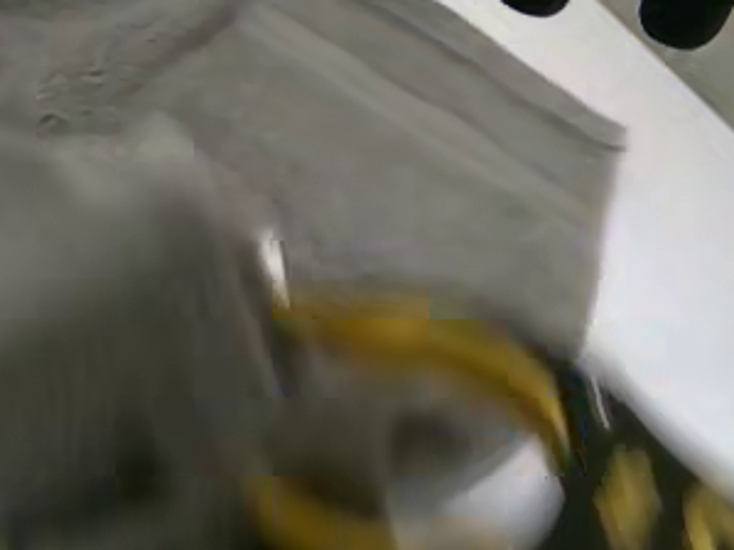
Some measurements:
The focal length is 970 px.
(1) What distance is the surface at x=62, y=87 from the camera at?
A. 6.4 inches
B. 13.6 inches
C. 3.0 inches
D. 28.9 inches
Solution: B
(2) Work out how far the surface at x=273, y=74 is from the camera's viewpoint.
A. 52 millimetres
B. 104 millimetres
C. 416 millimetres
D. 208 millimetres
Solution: C
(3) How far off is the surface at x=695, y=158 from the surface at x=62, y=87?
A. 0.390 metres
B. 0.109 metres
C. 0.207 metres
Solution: A
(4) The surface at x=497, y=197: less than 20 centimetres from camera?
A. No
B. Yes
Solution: A
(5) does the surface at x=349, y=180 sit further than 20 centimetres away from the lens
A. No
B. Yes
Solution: B
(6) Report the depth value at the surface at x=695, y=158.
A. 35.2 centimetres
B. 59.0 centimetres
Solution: B
